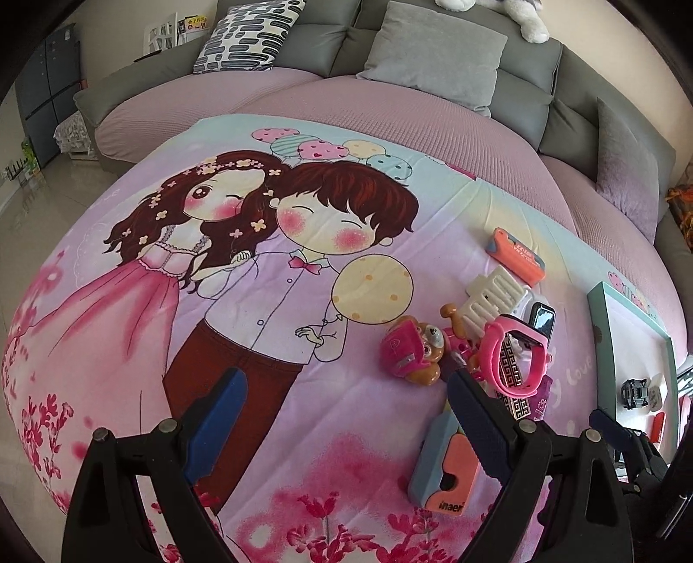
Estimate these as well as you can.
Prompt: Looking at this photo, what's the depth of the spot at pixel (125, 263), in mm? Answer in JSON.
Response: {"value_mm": 181}

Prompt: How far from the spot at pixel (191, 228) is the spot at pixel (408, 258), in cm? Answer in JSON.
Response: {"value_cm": 19.6}

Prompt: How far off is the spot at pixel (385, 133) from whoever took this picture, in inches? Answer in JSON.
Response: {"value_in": 14.7}

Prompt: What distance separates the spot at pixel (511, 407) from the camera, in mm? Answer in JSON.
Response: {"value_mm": 153}

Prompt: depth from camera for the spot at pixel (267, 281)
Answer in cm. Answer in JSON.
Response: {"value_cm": 19.4}

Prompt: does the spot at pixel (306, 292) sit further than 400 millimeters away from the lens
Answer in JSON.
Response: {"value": false}

